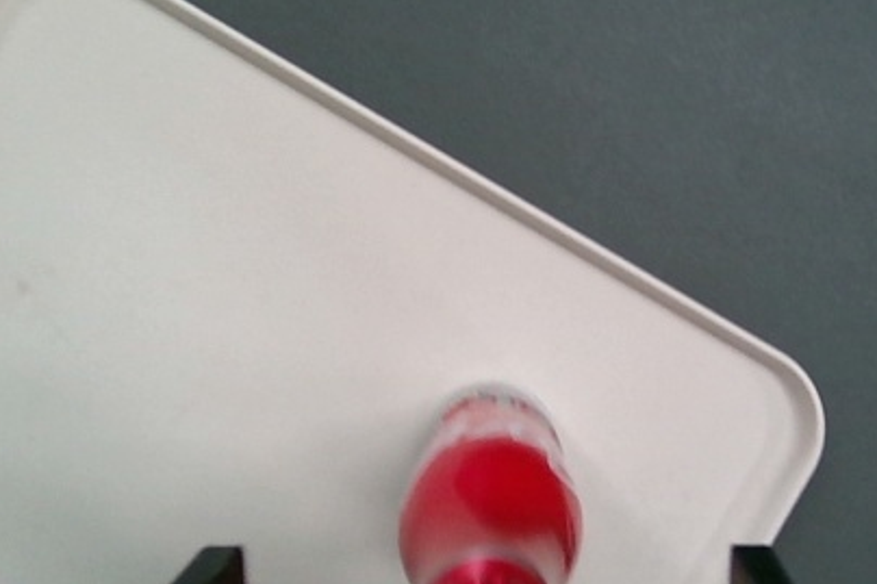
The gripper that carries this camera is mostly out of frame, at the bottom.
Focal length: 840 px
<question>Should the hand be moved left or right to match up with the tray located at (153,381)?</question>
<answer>left</answer>
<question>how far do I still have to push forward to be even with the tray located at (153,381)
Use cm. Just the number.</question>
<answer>17.1</answer>
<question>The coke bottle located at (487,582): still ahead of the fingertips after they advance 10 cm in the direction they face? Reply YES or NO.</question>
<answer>NO.</answer>
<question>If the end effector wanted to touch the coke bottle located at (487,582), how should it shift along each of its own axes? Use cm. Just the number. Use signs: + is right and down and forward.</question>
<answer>-0.1, 2.5, 3.9</answer>
